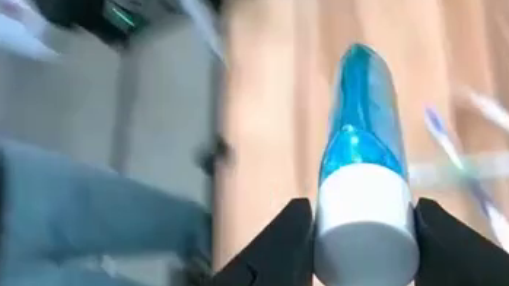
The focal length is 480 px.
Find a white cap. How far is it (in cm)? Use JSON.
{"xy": [366, 256], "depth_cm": 9.0}
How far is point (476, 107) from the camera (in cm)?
46.1
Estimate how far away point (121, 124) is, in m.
2.185
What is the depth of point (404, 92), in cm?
51.0
